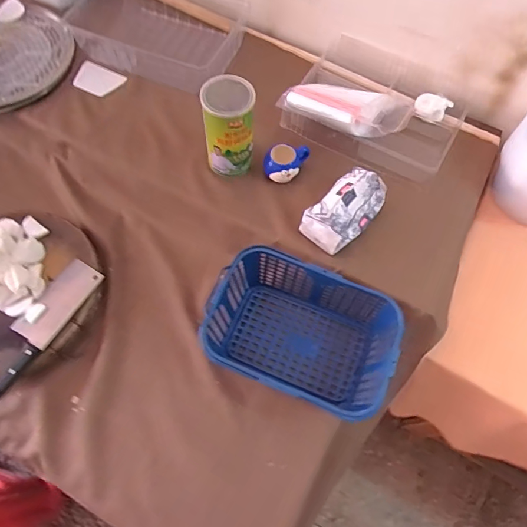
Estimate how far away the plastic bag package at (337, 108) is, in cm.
90.7
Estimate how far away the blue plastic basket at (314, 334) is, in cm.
80.0
